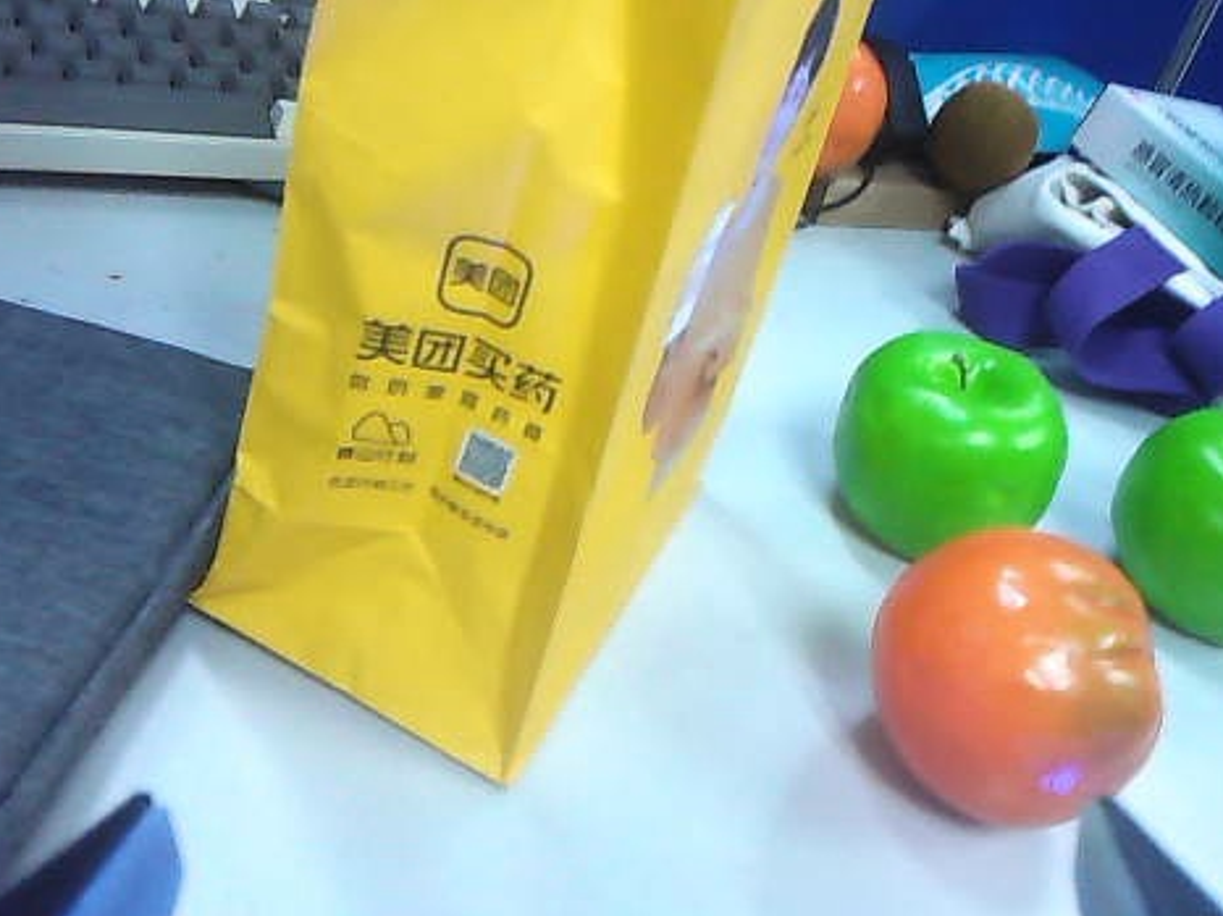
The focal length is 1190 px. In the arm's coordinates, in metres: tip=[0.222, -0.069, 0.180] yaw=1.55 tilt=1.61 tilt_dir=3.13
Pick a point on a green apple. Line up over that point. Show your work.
Green apple: pixel (951, 423)
Going straight down, the gripper lands: below the image
Offset right in the image ≈ 0.103 m
Offset up in the image ≈ 0.267 m
Image right, in the arm's axes = (cos(yaw), sin(yaw)) = (cos(1.55), sin(1.55)) = (0.021, 1.000)
Image up, in the arm's axes = (-sin(yaw), cos(yaw)) = (-1.000, 0.021)
Move = offset right × image right + offset up × image up = 0.103 × (0.021, 1.000) + 0.267 × (-1.000, 0.021) = (-0.265, 0.109) m
New position = tip + move = (0.222, -0.069) + (-0.265, 0.109) = (-0.043, 0.040) m
Length of the move = √((-0.265)² + 0.109²) = 0.287 m
Lined up before the move (within 0.02 m)? 0.287 ≥ 0.02, so no
